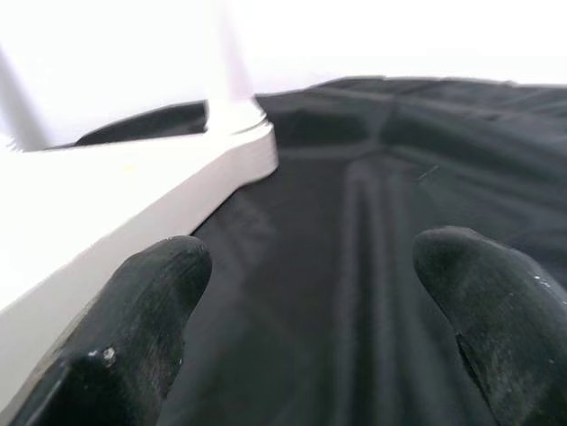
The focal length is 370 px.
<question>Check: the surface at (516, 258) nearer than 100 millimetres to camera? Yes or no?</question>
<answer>Yes</answer>
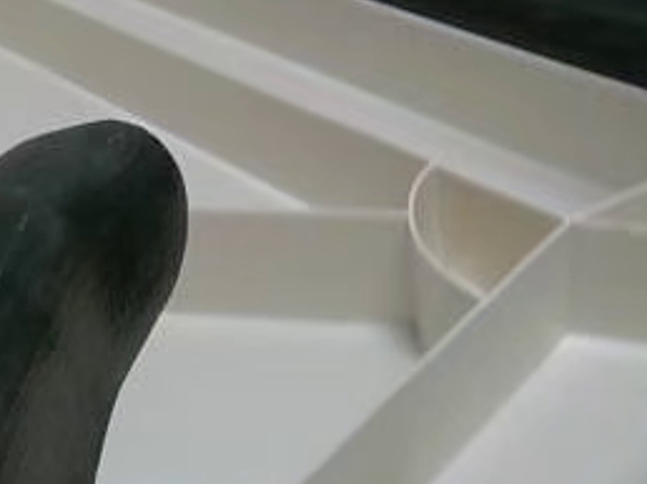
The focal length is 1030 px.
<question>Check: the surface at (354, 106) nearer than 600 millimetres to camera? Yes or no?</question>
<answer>Yes</answer>
